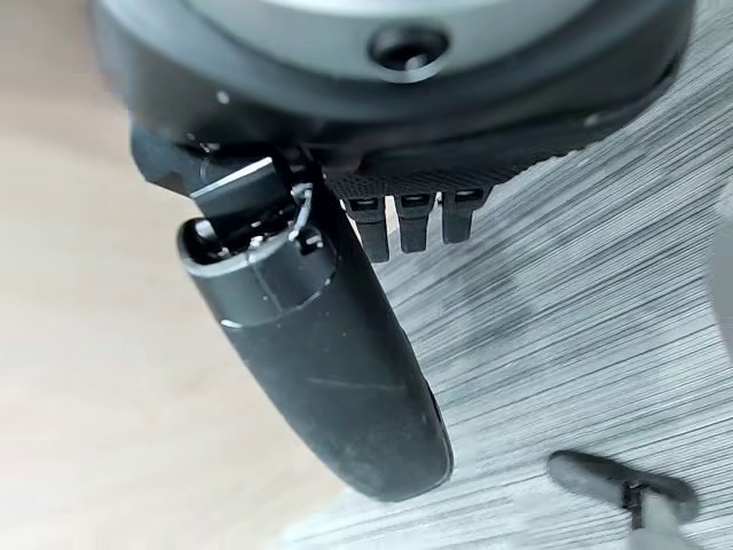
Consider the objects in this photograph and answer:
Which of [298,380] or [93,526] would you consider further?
[93,526]

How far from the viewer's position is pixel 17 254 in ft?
0.790

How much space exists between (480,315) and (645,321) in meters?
0.221

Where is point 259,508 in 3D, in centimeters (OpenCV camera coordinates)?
(-10.6, 22.4, 34.7)

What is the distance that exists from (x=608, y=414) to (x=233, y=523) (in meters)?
0.505

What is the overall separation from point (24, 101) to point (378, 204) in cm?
34.9

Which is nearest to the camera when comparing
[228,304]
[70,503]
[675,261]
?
[228,304]

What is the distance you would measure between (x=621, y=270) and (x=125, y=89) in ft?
1.935

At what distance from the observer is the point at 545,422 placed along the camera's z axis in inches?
21.19

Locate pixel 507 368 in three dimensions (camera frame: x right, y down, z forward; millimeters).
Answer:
(235, 137, 568)

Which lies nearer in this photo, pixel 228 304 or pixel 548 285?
pixel 228 304

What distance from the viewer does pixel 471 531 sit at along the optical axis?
0.602m

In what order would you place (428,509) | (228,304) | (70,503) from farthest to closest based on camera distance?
1. (428,509)
2. (70,503)
3. (228,304)

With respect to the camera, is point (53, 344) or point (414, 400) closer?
point (414, 400)

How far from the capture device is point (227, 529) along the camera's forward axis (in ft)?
1.037

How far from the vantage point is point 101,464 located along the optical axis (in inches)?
9.95

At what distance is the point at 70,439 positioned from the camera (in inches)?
9.54

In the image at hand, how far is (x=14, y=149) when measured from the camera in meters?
0.256

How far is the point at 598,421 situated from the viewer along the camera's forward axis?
50.1 centimetres

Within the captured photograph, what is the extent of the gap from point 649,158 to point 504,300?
0.894 ft

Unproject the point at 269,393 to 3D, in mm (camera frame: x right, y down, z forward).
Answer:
(-19, 22, 70)

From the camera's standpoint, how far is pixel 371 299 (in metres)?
0.067

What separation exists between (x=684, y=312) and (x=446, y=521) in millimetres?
511
